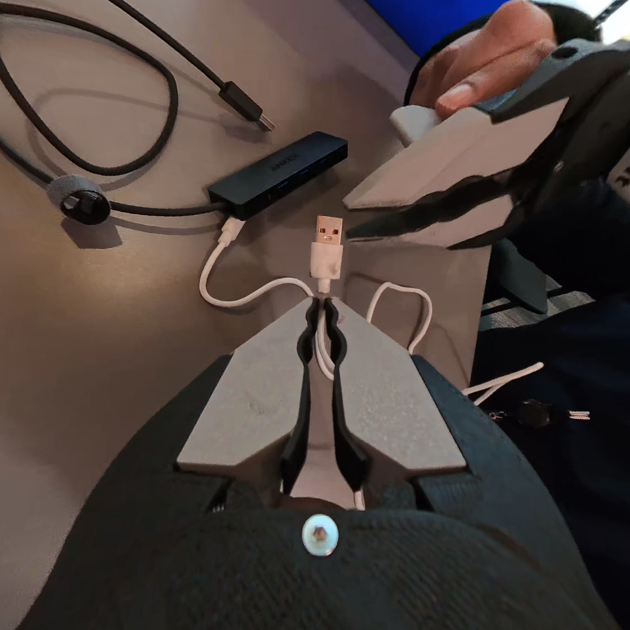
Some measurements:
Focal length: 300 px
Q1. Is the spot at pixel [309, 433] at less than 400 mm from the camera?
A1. Yes

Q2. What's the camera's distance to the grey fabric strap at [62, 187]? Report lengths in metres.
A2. I'd say 0.14 m.

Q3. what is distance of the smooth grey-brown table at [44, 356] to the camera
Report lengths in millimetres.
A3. 142 mm or so.

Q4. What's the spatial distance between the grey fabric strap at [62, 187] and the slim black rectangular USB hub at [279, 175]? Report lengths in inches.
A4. My estimate is 4 in.

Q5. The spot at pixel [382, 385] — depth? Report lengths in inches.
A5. I'd say 3 in.

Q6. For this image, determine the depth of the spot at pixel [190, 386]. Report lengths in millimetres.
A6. I'd estimate 84 mm.

